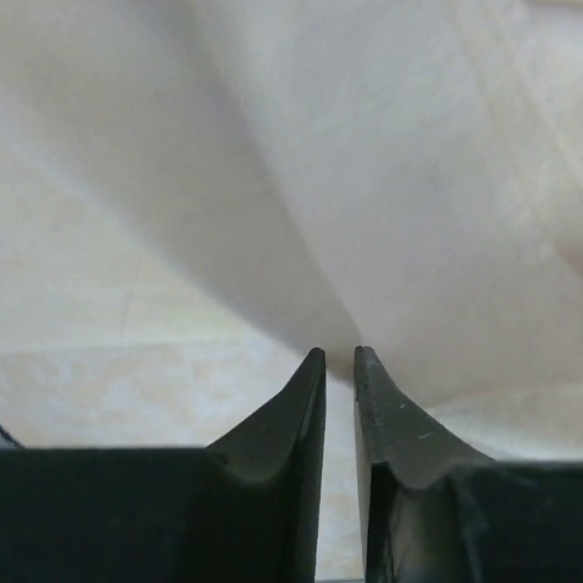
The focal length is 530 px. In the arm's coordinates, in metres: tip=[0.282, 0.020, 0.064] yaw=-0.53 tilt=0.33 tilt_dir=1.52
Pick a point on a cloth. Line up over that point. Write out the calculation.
Cloth: pixel (158, 193)
Where the gripper would land: (361, 272)
Offset right in the image ≈ -0.072 m
Offset up in the image ≈ 0.026 m
Image right, in the arm's axes = (cos(yaw), sin(yaw)) = (cos(-0.53), sin(-0.53)) = (0.863, -0.506)
Image up, in the arm's axes = (-sin(yaw), cos(yaw)) = (0.506, 0.863)
Move = offset right * image right + offset up * image up = -0.072 * (0.863, -0.506) + 0.026 * (0.506, 0.863) = (-0.049, 0.059) m
Target = tip + move = (0.282, 0.020) + (-0.049, 0.059) = (0.233, 0.079) m
Length of the move = sqrt((-0.049)^2 + 0.059^2) = 0.077 m
Lined up before moving (within 0.02 m)? 0.077 >= 0.02, so no
